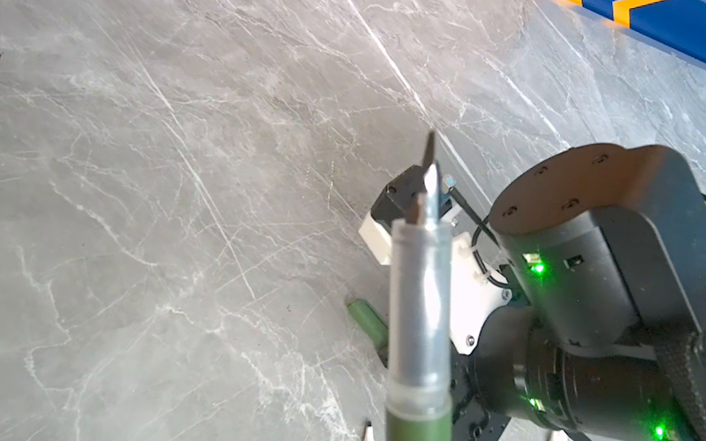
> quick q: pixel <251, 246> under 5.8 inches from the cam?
No.
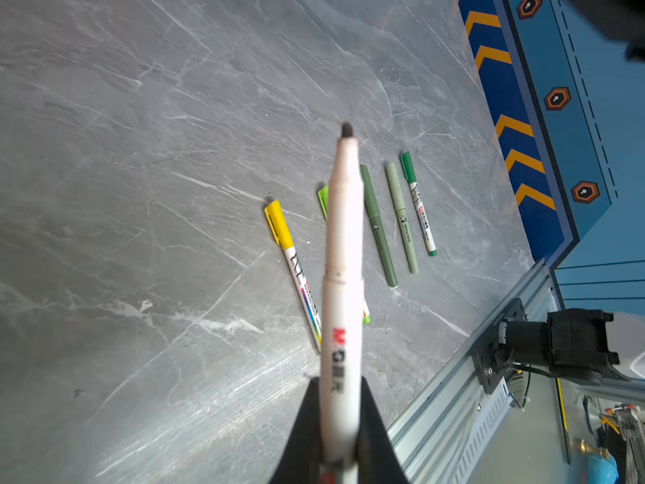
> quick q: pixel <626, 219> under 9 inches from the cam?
No.
